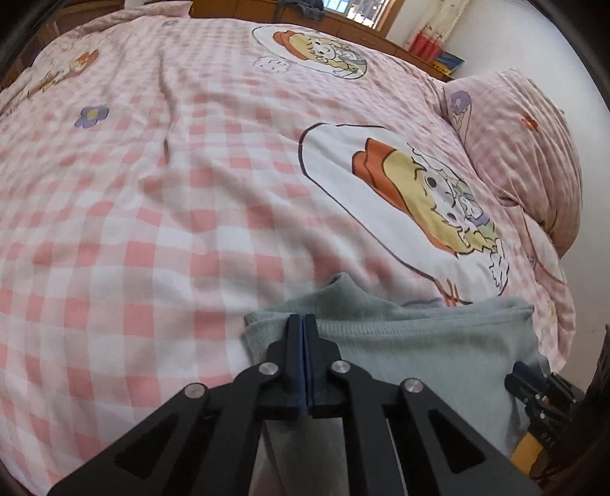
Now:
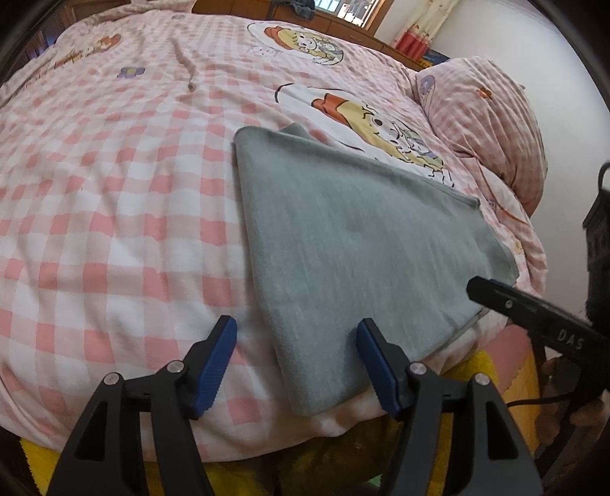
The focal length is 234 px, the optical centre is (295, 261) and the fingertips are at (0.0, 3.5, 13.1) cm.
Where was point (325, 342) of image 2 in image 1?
out of view
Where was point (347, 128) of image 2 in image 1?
[404, 215]
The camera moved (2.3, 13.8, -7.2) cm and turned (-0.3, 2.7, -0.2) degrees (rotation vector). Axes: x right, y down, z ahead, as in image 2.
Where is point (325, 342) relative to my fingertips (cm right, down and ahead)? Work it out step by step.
Same point in image 1: out of view, so can't triangulate
Depth by eye ≈ 11.2 cm
Right of the camera ≈ 1.5 cm
Down from the camera ≈ 4.1 cm
Offset = (right, down, depth) - fingertips = (1.5, 4.1, 11.2) - (0.0, 3.5, 13.1) = (1.5, 0.6, -1.9) cm
Would closing now pinch that exact spot? yes
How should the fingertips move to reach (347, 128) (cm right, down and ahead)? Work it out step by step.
Same point in image 1: (404, 215)
Lens distortion: too large to triangulate
Depth by eye ≈ 26.7 cm
Right of the camera ≈ 6.9 cm
Down from the camera ≈ -17.5 cm
Offset = (right, down, depth) - fingertips = (6.9, -17.5, 26.7) - (0.0, 3.5, 13.1) = (6.9, -21.0, 13.6) cm
Would closing now pinch that exact spot? no
